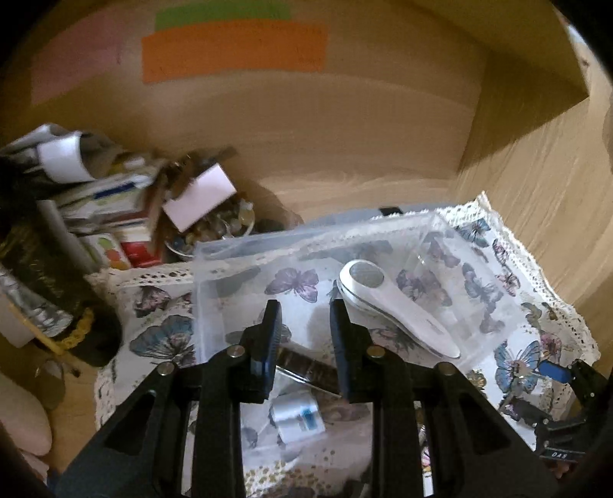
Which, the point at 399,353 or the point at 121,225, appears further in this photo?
the point at 399,353

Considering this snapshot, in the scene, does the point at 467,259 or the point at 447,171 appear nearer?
the point at 467,259

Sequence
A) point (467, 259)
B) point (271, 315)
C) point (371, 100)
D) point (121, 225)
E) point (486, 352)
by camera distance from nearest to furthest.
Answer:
point (271, 315)
point (121, 225)
point (486, 352)
point (371, 100)
point (467, 259)

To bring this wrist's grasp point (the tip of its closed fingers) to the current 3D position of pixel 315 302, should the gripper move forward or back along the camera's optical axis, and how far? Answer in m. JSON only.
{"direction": "forward", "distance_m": 0.102}

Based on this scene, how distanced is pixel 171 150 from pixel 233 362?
0.838ft

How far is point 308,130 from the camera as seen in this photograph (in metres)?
0.270

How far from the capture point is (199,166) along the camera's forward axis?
0.203 m

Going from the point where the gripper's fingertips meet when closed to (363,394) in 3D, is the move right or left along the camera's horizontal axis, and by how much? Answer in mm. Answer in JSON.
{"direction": "right", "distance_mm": 18}

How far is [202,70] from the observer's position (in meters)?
0.177

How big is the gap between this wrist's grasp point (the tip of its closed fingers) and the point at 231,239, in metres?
0.091

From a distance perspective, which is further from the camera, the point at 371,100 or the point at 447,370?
the point at 371,100

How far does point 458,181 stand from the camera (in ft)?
1.304

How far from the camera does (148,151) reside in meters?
0.214

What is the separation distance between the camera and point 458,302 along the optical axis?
0.784 ft

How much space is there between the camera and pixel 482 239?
1.086ft

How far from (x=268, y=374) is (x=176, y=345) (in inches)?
5.96

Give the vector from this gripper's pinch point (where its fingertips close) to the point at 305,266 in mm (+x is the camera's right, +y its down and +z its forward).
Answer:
(-1, -14, 134)

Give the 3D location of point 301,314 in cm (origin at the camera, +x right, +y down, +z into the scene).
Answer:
(-0.5, 6.4, 22.1)

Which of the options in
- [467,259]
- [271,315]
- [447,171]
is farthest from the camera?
[447,171]

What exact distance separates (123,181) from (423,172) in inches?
17.28

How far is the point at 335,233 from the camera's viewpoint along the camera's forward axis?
0.918 feet

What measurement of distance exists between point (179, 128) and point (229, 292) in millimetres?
192

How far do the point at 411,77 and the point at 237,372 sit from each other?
1.231 ft

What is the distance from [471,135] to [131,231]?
0.541 meters

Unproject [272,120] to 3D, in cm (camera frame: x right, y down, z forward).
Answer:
(-4.0, -15.0, 24.8)

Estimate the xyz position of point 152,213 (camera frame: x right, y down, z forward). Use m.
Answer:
(-0.141, -0.032, 0.181)

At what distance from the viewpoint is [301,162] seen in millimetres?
299
